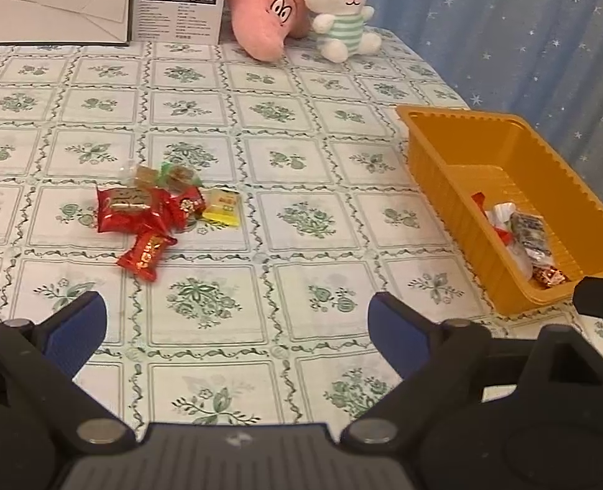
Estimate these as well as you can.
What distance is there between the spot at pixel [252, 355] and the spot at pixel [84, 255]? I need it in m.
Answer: The distance is about 0.152 metres.
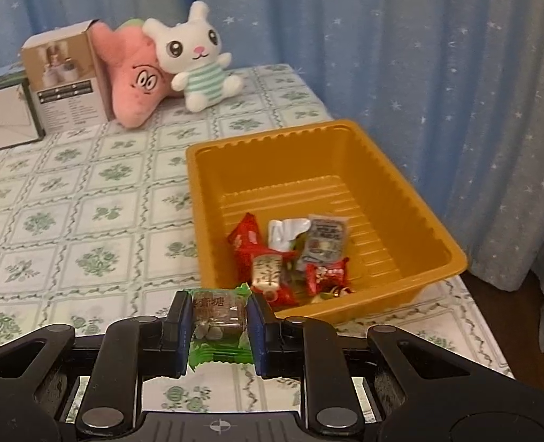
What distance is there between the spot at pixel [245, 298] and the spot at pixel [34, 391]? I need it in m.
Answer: The distance is about 0.085 metres.
